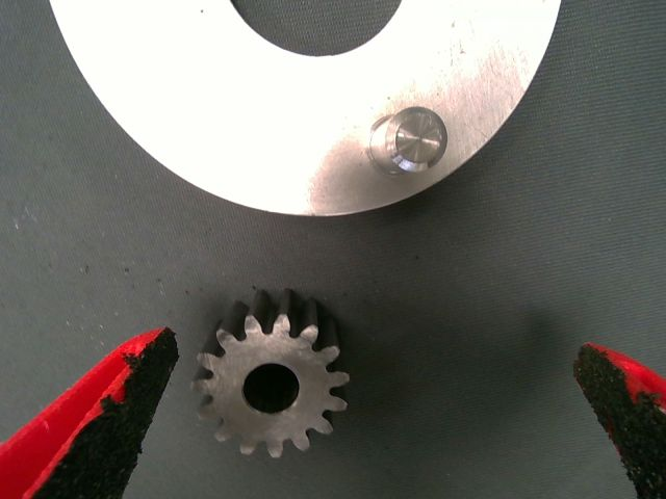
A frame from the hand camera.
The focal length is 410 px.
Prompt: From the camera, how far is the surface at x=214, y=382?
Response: It's roughly 0.104 m from the lens.

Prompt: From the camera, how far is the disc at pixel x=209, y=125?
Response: It's roughly 0.110 m from the lens.

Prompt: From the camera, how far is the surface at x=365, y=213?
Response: It's roughly 0.123 m from the lens.

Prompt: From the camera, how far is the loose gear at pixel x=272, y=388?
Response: It's roughly 0.116 m from the lens.

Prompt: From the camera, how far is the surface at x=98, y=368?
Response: It's roughly 0.076 m from the lens.

